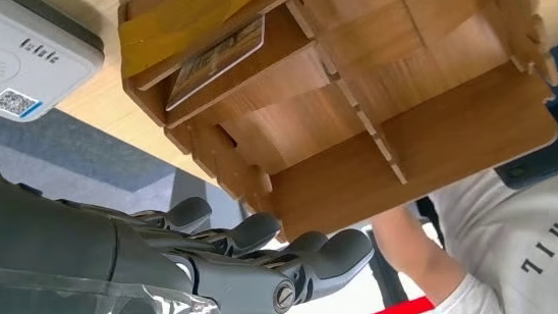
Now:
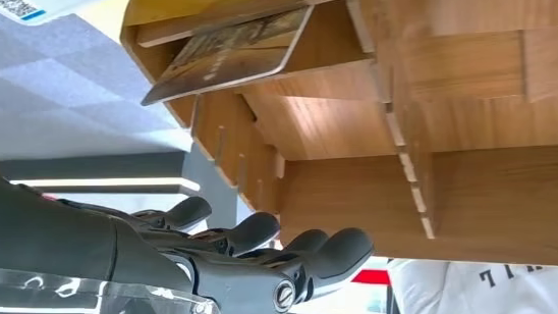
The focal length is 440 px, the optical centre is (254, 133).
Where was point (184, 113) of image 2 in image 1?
[184, 140]
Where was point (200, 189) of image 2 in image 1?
hidden
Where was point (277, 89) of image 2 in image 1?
[248, 106]
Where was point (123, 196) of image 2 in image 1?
out of view
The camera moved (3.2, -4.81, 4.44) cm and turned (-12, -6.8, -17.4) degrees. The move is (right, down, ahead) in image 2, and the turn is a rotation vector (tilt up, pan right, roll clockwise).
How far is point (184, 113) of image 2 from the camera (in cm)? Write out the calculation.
Match in image 1: (184, 140)
Lens distortion: small
Without the rotation = (184, 140) rotated by (12, 6.8, 17.4) degrees = (250, 35)
Shift in y = 35 - 113 = -78 px
Pixels from centre = 35 - 133 = -98 px
Depth = (focal length · move down - pixels from centre · move ahead) / shift = (440 · (-4.81) - (-98) · 4.44) / (-78) = (-2116.4 - (-435.12)) / (-78) = -1681.28 / (-78) = 21.6 cm
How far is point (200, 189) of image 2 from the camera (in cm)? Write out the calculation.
Match in image 1: hidden, so can't triangulate
Estimated depth ≈ 237.9 cm
